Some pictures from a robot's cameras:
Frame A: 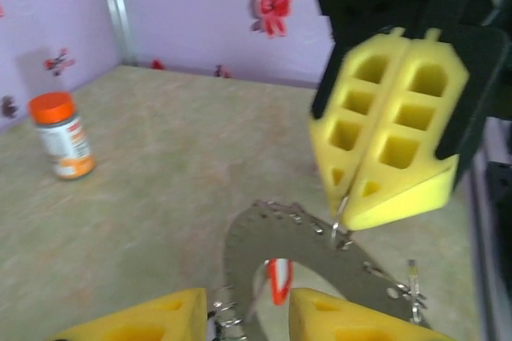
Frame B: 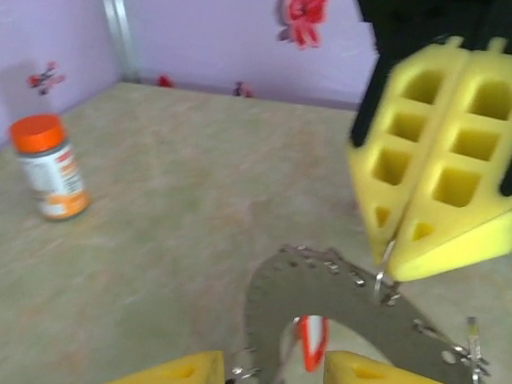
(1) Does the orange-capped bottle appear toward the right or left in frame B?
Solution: left
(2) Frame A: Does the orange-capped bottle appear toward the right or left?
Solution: left
